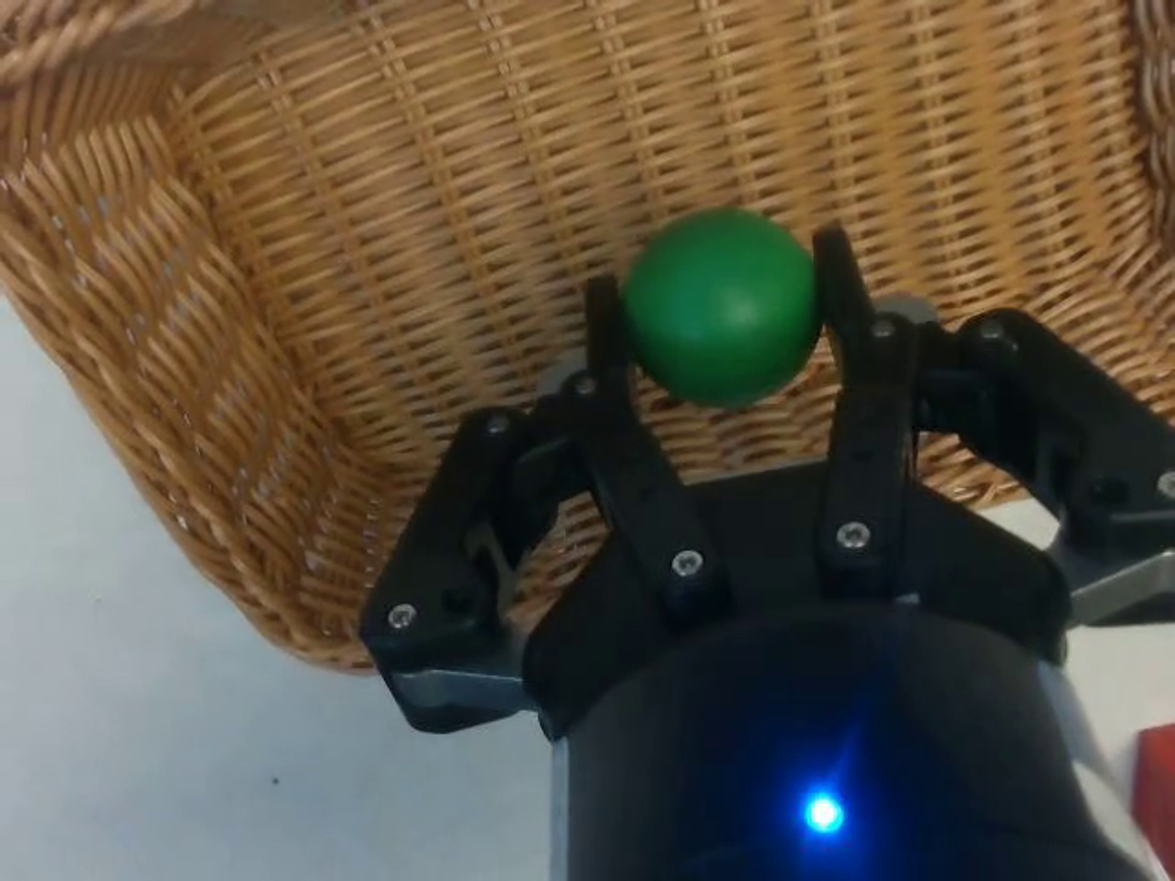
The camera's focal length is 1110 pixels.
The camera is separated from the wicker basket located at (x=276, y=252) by 29.3cm.
